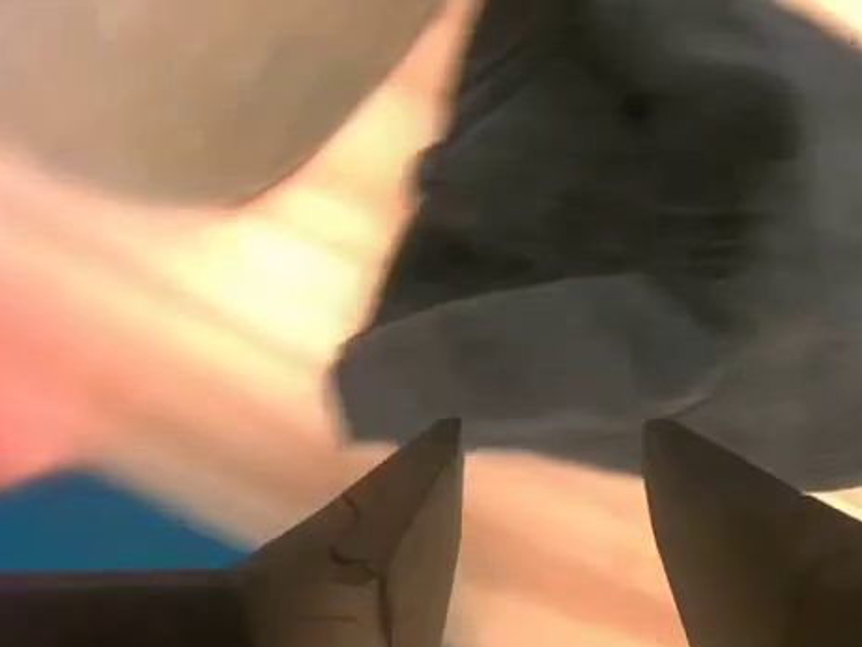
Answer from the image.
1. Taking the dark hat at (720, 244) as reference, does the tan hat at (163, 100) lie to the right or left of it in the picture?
left
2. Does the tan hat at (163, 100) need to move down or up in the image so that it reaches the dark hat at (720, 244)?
down
